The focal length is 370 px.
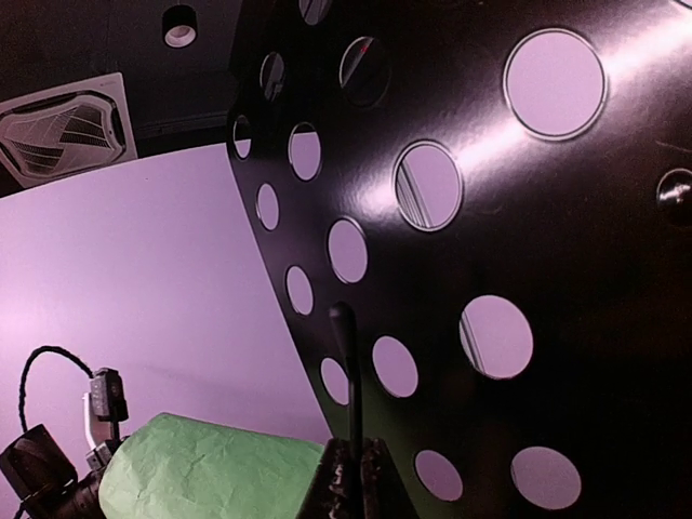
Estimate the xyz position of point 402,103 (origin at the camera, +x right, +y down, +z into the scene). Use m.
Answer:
(0.014, -0.042, 0.093)

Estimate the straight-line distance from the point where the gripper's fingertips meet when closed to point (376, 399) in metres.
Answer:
0.041

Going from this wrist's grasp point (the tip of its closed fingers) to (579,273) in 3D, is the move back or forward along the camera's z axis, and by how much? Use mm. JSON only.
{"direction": "back", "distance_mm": 26}

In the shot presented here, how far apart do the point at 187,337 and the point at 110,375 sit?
0.733ft

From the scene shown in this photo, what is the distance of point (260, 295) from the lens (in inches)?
22.96

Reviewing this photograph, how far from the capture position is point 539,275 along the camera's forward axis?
0.242ft

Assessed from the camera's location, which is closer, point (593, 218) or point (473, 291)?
point (593, 218)

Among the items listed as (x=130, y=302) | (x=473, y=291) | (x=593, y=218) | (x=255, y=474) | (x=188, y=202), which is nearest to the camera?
(x=593, y=218)

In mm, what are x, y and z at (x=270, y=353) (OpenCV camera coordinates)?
(-128, 153, 564)

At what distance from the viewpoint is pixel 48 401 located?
0.399 m

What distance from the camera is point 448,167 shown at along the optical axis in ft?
0.286

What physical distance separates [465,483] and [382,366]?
5.1 cm

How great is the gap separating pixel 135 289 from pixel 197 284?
102 millimetres

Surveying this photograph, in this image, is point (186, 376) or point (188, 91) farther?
point (188, 91)

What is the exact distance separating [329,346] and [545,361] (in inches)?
3.77

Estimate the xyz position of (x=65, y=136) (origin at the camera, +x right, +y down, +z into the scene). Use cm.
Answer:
(-159.7, -67.1, 155.0)

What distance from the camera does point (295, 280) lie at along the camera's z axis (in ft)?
0.539

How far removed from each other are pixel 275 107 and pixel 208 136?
294.0 cm

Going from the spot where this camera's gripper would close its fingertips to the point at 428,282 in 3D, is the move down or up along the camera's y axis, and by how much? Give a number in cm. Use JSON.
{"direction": "up", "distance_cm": 4.8}

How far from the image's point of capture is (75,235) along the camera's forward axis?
1.591ft

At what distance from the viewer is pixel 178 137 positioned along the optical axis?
8.544ft

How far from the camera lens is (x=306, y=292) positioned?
15.9cm

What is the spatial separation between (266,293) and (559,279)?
552 millimetres

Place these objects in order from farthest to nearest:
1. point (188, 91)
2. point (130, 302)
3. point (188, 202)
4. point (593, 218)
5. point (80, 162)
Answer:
point (188, 91)
point (80, 162)
point (188, 202)
point (130, 302)
point (593, 218)

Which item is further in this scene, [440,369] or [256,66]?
[256,66]

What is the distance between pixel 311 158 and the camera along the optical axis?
135 millimetres

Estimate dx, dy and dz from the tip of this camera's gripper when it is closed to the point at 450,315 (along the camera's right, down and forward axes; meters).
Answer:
(0.025, -0.039, 0.004)
